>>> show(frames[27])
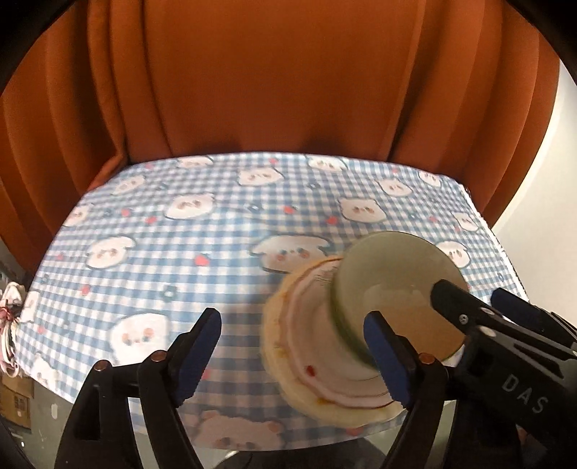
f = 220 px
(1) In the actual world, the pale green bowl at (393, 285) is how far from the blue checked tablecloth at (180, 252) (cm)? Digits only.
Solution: 29.5
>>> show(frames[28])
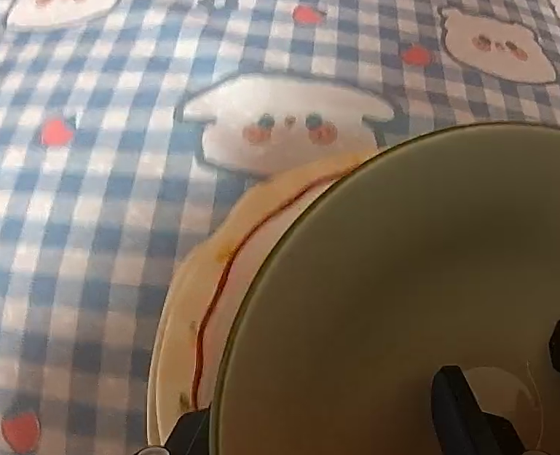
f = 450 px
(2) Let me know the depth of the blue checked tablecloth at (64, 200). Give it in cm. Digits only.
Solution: 21.7
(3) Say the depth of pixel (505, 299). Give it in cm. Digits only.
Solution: 10.8
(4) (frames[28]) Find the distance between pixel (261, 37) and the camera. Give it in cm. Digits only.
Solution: 27.3
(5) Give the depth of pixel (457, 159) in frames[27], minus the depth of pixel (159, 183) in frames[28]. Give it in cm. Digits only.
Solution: 32.4
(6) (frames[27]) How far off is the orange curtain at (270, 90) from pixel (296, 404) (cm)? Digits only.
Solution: 55.6
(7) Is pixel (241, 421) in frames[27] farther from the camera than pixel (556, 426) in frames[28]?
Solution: Yes
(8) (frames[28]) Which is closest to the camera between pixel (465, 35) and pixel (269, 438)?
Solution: pixel (269, 438)
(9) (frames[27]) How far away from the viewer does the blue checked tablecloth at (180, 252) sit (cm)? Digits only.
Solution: 31.4
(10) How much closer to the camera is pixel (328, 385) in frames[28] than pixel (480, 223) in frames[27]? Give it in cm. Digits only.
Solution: 38.0
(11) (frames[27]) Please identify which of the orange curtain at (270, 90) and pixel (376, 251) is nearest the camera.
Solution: pixel (376, 251)
